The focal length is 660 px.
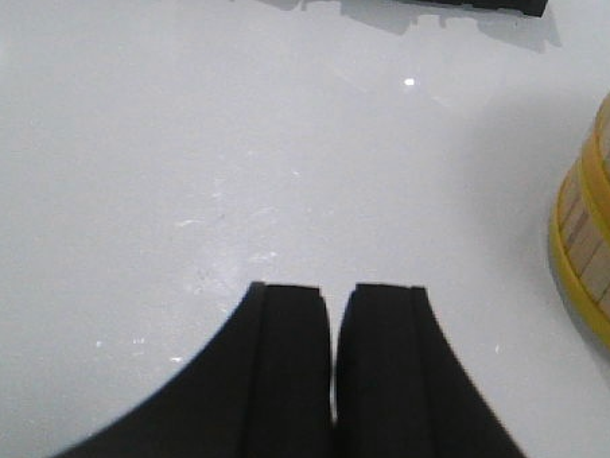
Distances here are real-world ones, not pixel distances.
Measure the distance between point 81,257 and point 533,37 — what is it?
0.41 meters

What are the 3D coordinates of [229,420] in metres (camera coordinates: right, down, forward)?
(-0.009, 0.022, 0.080)

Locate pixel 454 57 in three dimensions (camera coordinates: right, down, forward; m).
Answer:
(0.123, -0.141, 0.531)

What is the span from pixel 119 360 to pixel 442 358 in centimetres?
27.3

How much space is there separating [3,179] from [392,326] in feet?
1.21

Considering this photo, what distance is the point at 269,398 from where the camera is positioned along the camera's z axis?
0.09 meters

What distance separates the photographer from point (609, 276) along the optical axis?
1.123 ft

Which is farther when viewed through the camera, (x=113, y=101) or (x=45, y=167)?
(x=113, y=101)

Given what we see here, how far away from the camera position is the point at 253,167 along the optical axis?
433 mm

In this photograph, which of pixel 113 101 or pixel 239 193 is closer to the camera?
pixel 239 193

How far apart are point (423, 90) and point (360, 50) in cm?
6.7

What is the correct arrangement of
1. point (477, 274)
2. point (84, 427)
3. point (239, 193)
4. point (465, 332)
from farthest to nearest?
point (239, 193) → point (477, 274) → point (465, 332) → point (84, 427)

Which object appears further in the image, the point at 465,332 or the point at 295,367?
the point at 465,332

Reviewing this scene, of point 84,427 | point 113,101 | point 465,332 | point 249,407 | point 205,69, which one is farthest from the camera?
point 205,69

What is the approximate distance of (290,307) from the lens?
0.356ft

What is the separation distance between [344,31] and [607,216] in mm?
289

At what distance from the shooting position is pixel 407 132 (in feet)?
1.53

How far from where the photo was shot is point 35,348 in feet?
1.12

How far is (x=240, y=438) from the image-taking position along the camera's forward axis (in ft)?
0.25

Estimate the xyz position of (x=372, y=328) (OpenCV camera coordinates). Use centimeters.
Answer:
(1.0, 1.5, 10.3)

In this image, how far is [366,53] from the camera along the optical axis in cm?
52.5

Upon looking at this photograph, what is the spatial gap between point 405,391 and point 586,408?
0.29m

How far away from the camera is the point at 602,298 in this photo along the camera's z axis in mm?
352
